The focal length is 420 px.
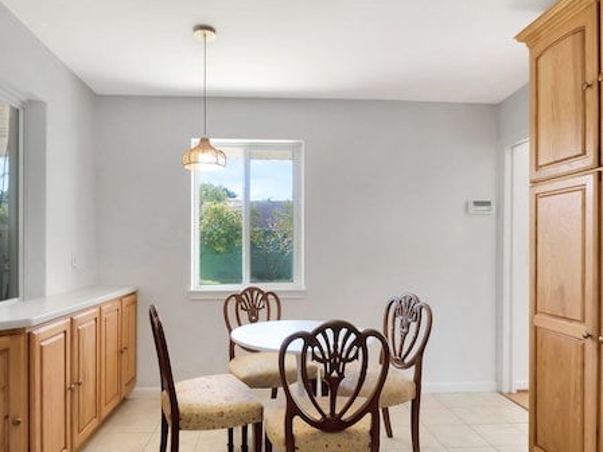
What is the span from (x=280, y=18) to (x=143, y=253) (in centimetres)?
209

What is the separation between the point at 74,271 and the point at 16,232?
20.8 inches

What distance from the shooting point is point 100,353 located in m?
2.58

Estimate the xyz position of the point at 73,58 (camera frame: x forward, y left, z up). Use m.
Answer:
(2.83, 1.52, 1.11)

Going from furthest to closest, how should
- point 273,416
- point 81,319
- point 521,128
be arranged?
point 521,128 > point 81,319 > point 273,416

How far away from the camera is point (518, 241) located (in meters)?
3.61

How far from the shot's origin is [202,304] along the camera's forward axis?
3421 millimetres

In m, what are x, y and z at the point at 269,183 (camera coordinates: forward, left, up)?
(3.69, 0.28, 0.36)

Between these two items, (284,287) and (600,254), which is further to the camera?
(284,287)

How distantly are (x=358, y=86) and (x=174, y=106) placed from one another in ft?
4.92

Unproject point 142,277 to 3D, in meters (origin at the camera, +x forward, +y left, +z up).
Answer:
(3.40, 1.31, -0.43)

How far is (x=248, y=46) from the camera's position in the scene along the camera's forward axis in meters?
2.67

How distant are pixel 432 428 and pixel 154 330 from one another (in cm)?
205

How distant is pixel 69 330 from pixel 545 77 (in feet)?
9.24

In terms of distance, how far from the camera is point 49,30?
2.47m

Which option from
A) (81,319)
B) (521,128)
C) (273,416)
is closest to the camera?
(273,416)

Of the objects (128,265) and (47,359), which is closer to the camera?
(47,359)

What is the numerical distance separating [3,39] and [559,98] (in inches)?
113

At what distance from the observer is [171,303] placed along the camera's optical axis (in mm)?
3398

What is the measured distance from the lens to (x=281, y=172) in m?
3.71

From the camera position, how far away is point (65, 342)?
83.1 inches

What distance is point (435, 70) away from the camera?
122 inches

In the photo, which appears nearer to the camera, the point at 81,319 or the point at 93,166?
the point at 81,319
